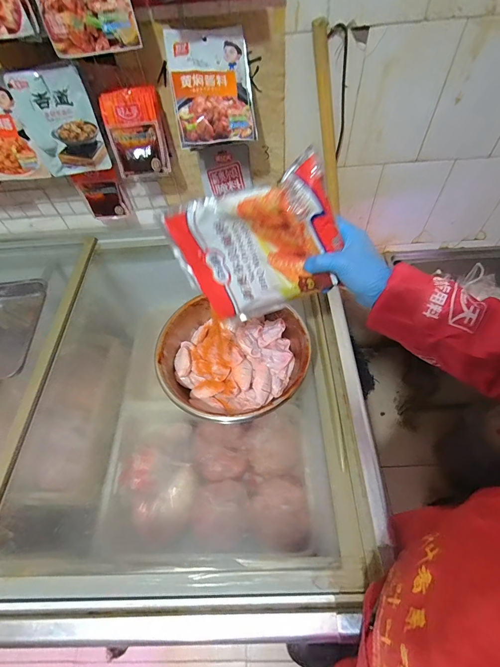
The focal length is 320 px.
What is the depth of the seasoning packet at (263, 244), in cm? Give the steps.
Edge pixels: (188, 277), (332, 211)
Physical size: about 23.8 cm
Apparent size = sqrt((332 - 188)^2 + (277 - 211)^2) = 158 px
Distance from the camera = focal length * physical size / apparent size = 320 * 23.8 / 158 = 48.2 cm
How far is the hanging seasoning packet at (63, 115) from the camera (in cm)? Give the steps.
Edge pixels: (57, 66), (57, 177)
Physical size: about 25.6 cm
Apparent size = 177 - 66 = 111 px
Distance from the camera = focal length * physical size / apparent size = 320 * 25.6 / 111 = 73.8 cm
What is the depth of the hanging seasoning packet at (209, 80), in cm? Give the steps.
Edge pixels: (203, 30), (218, 143)
Physical size: about 24.0 cm
Apparent size = sqrt((218 - 203)^2 + (143 - 30)^2) = 114 px
Distance from the camera = focal length * physical size / apparent size = 320 * 24.0 / 114 = 67.4 cm
